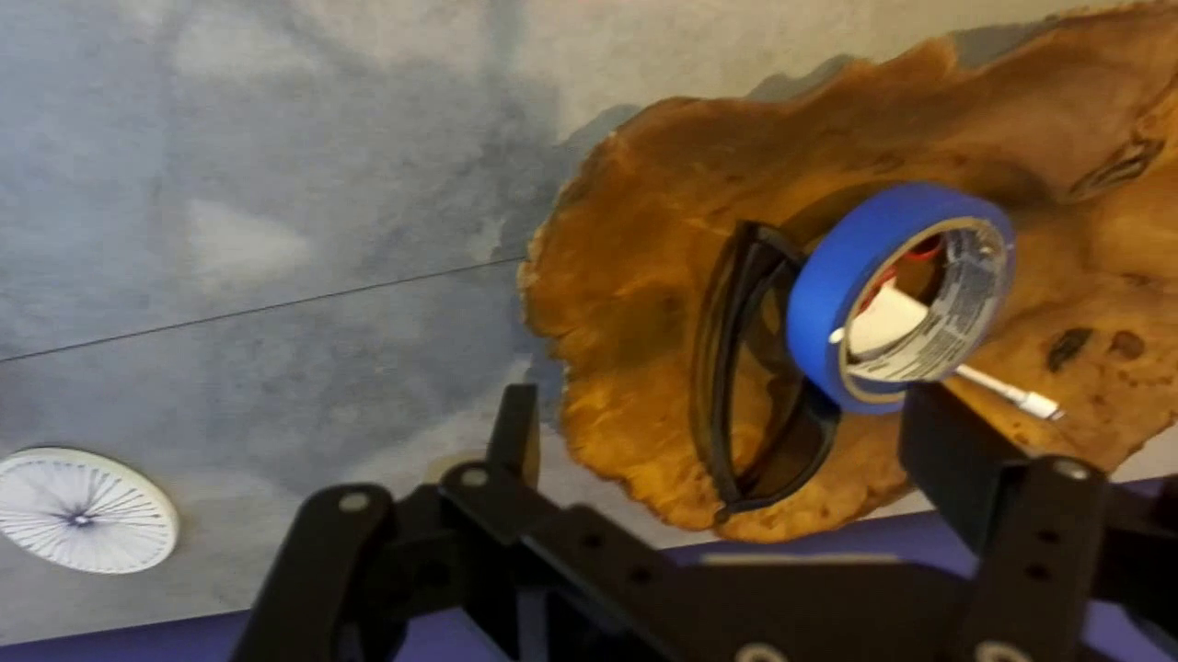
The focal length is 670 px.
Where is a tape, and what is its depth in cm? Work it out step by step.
Pixel: (922, 210)
Endpoints: (813, 380), (990, 203)
Span in the image = sqrt((990 - 813)^2 + (380 - 203)^2) = 250 px
Physical span: about 9.6 cm
Depth = focal length * physical span / span in the image = 670 * 9.6 / 250 = 25.7 cm
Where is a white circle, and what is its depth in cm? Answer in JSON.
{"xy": [87, 516], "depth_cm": 40.0}
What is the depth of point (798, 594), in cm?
9.0
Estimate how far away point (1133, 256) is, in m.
0.29
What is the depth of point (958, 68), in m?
0.23
